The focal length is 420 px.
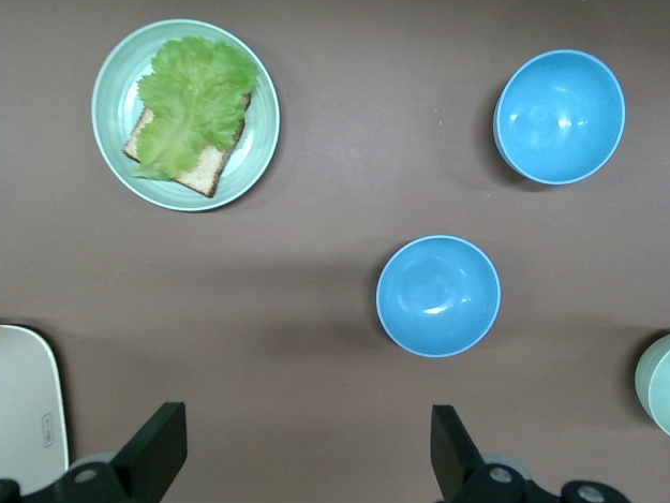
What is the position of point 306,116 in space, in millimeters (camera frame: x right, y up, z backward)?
(-33, 153, -473)

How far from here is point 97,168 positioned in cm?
47.7

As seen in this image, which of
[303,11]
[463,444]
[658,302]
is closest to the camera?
[463,444]

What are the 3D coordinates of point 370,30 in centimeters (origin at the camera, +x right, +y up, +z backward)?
(4.0, 24.6, -46.2)

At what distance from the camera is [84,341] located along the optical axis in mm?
501

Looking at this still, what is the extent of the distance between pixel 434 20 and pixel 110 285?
1.582 ft

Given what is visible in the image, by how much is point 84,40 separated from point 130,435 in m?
0.470

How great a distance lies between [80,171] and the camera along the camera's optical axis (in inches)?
18.78

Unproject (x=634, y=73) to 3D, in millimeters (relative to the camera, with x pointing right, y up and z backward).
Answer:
(341, 203, -470)

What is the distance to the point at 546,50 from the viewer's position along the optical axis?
46.7 centimetres

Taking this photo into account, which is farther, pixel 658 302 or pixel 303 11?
pixel 658 302

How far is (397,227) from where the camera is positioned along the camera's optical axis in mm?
489

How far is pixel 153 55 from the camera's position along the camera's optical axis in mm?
454

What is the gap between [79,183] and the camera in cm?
47.9

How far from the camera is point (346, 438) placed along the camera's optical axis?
520 mm

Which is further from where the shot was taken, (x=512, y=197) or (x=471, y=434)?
(x=471, y=434)

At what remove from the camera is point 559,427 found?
1.709ft

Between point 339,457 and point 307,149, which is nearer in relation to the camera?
point 307,149

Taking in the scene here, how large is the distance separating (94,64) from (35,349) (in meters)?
0.330

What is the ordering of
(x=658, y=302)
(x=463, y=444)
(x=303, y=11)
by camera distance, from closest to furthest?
(x=463, y=444) < (x=303, y=11) < (x=658, y=302)

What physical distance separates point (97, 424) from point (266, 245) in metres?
0.313

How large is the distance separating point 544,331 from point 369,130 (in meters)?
0.323

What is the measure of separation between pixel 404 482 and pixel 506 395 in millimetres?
172
